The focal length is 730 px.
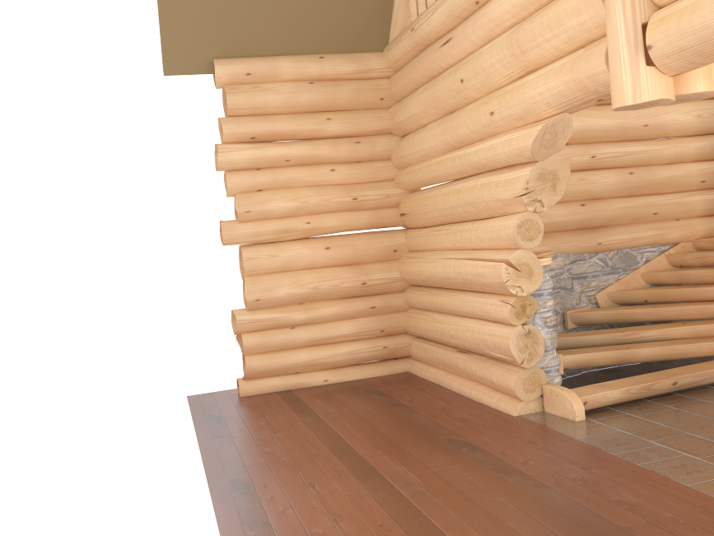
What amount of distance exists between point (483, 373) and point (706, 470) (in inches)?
115

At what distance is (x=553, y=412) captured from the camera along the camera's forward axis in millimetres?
7077

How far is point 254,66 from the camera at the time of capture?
940cm

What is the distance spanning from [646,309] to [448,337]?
89.3 inches

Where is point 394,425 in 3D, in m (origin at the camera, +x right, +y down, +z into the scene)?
(0.37, 1.57, 7.30)

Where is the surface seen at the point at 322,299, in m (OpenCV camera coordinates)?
(-0.46, 0.42, 9.82)

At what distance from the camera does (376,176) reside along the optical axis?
9.97 m

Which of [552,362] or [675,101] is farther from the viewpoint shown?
[552,362]

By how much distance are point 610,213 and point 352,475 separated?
4.81m

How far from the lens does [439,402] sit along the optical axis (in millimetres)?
8087

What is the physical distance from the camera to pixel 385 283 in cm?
993

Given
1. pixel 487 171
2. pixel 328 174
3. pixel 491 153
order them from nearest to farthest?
pixel 491 153, pixel 487 171, pixel 328 174

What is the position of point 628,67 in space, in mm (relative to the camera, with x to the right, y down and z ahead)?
(1824, -1349, 4890)

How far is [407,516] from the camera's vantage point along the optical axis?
193 inches

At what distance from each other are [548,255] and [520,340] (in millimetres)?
1769

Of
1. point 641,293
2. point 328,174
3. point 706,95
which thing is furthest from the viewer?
point 328,174

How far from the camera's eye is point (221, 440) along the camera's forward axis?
7.43m

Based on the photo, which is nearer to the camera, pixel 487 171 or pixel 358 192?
pixel 487 171

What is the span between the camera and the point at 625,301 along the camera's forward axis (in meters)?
8.82

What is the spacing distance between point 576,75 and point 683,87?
2.79ft

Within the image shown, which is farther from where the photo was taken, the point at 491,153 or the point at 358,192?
the point at 358,192

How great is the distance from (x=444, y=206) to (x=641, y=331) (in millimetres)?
2586

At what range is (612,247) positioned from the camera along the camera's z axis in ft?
29.0
